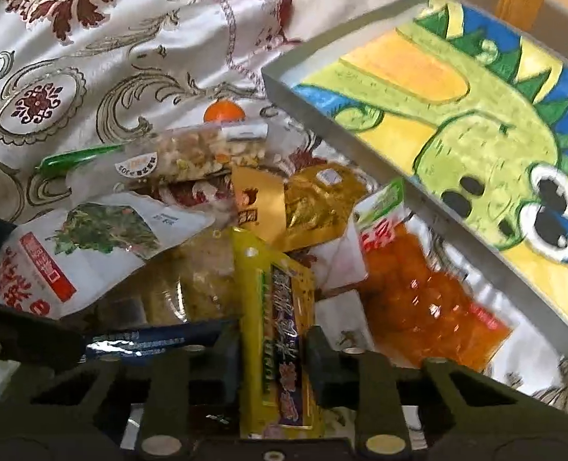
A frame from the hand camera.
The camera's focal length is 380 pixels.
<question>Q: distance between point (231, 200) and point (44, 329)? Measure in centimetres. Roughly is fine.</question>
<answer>~15 cm</answer>
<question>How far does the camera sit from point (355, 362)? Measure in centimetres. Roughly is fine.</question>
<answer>~9 cm</answer>
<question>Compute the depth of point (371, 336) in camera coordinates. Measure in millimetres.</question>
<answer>~201 mm</answer>
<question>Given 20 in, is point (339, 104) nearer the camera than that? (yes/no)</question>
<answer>yes</answer>
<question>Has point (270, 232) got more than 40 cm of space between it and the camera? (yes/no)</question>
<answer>no</answer>
